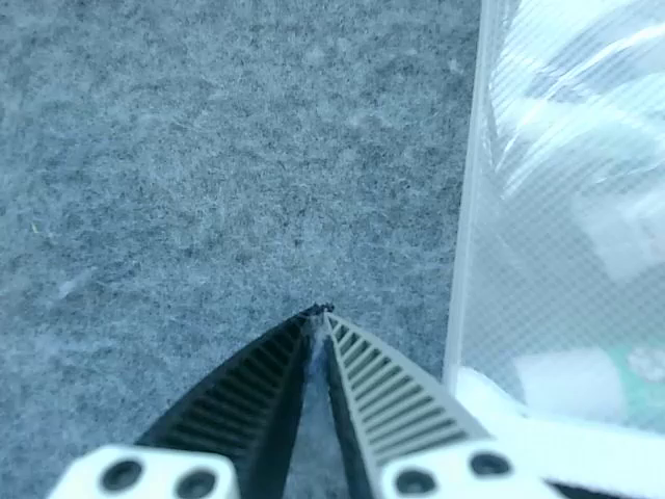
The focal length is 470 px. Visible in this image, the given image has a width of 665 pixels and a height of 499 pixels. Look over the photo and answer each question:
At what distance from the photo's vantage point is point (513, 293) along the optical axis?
128 millimetres

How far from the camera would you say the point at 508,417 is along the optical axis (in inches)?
4.94

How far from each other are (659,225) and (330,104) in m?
0.10

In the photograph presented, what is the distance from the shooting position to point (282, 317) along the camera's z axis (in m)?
0.14

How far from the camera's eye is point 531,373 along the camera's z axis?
126mm

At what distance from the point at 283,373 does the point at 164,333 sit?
0.06 m

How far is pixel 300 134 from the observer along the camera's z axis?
0.14 meters

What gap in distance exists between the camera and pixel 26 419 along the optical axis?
0.486 feet

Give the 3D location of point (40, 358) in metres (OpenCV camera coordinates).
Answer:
(-0.093, 0.034, 0.150)

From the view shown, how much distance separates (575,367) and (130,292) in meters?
0.13

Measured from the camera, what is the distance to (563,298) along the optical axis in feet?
0.41

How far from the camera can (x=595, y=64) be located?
5.15 inches

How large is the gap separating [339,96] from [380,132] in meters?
0.02

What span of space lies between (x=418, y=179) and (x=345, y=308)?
0.140 ft

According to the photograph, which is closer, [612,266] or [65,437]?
[612,266]

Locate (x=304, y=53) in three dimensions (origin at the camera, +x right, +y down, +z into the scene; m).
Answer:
(-0.009, -0.061, 0.146)

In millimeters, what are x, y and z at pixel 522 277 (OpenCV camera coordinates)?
(52, 7, 128)

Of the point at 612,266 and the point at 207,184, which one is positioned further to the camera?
the point at 207,184

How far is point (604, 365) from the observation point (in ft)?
0.40

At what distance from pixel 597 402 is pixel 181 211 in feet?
0.43
